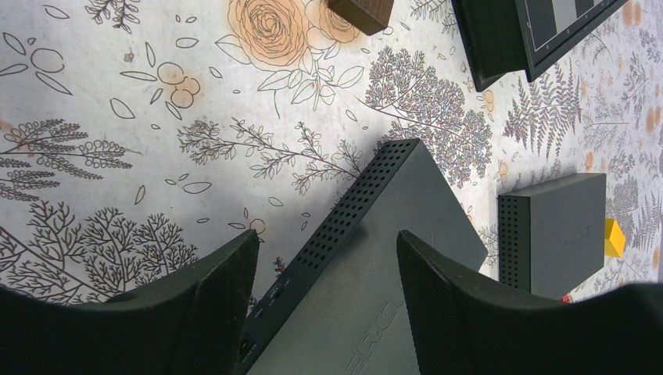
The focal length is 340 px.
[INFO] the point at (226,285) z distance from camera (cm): 10.4
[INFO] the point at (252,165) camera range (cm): 15.0
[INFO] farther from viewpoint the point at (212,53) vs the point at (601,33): point at (601,33)
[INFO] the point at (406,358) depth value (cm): 18.0
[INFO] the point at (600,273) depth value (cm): 41.4
